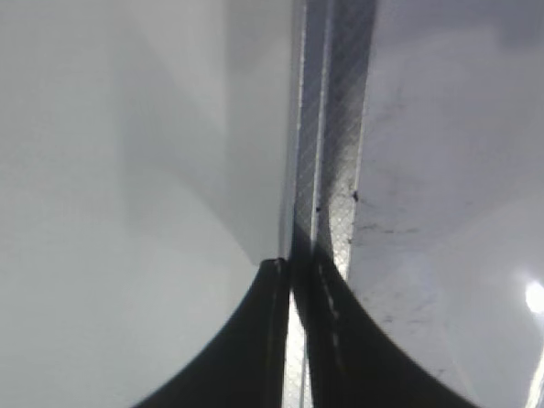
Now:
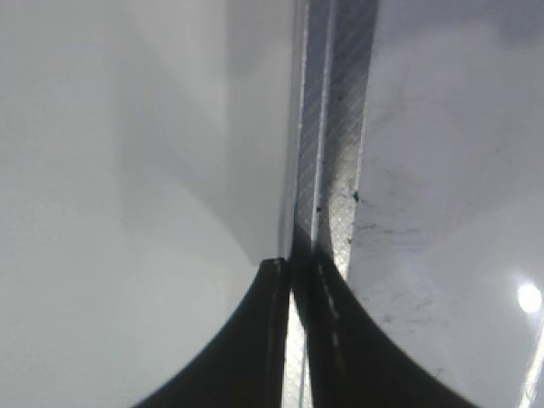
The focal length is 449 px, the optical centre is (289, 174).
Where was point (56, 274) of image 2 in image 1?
[60, 275]
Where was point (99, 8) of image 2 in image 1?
[101, 10]
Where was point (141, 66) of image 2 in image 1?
[143, 67]
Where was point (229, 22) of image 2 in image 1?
[230, 23]
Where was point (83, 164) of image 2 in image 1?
[86, 165]
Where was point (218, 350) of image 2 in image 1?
on the gripper
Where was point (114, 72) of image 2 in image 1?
[116, 73]
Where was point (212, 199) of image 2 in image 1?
[215, 200]
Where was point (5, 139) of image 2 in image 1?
[8, 140]
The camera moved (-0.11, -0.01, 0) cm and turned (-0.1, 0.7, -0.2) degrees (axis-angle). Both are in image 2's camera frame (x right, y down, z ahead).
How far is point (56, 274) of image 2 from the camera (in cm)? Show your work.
Match in image 1: (60, 275)
Lens distortion: small
Corrected for the turn = (60, 275) rotated by (0.1, -0.7, 0.2) degrees = (53, 274)
Shift in x = 53 − 56 = -3 px, too small to triangulate
Depth ≈ 16.3 cm
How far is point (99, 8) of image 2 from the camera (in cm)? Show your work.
Match in image 1: (101, 10)
Lens distortion: small
Corrected for the turn = (101, 10) rotated by (0.1, -0.7, 0.2) degrees = (95, 8)
Shift in x = 95 − 99 = -4 px, too small to triangulate
Depth ≈ 13.1 cm
